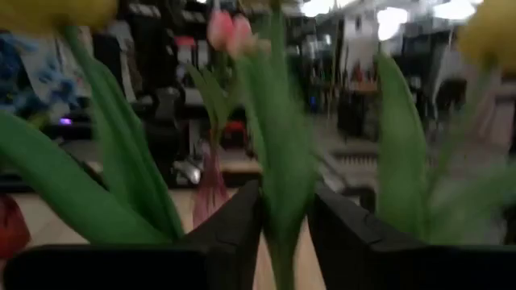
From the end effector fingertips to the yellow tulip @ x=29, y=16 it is 9.8 centimetres.
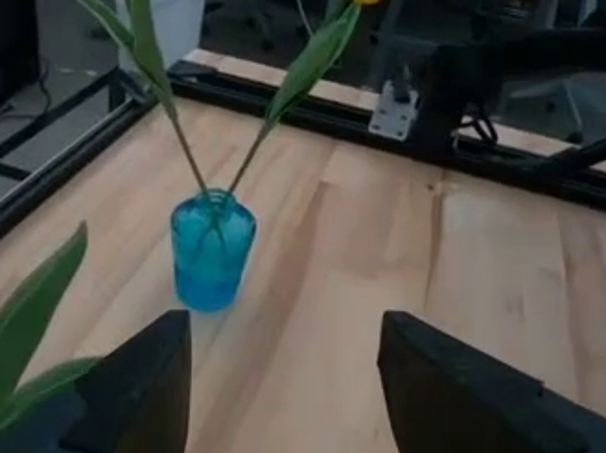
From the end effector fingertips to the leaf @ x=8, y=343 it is 7.8 centimetres.
